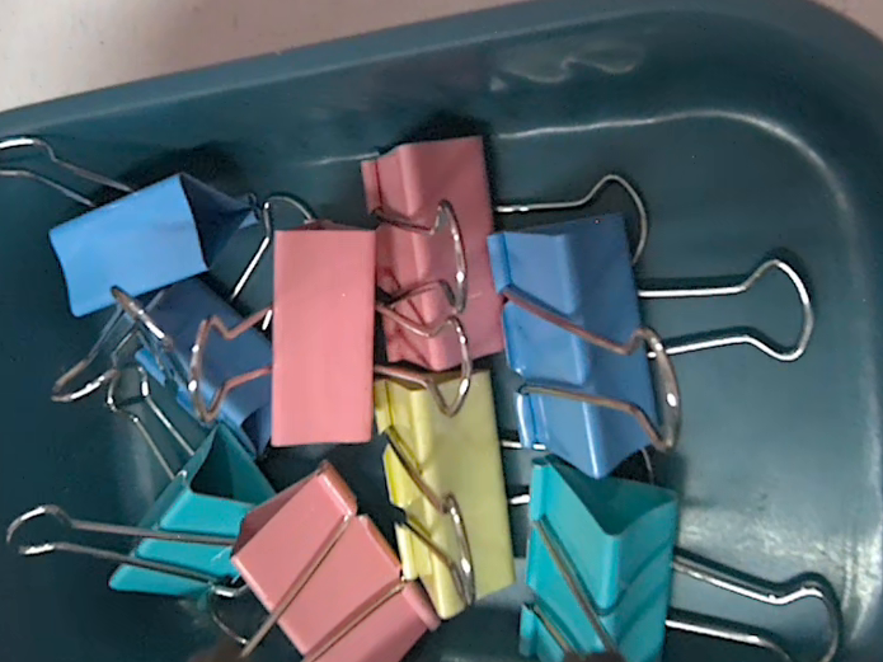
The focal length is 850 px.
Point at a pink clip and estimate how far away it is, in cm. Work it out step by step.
Position in the image: (424, 178)
Opposite edges: (377, 264), (486, 248)
Size in the image = √((486 − 377)² + (264 − 248)²) = 110 px
True size ≈ 2.9 cm
Distance = focal length × true size / size in the image = 850 × 2.9 / 110 = 22.4 cm
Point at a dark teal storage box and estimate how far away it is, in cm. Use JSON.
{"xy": [856, 464], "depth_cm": 18.8}
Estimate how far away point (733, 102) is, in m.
0.191
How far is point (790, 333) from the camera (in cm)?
19.2
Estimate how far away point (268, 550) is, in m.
0.221
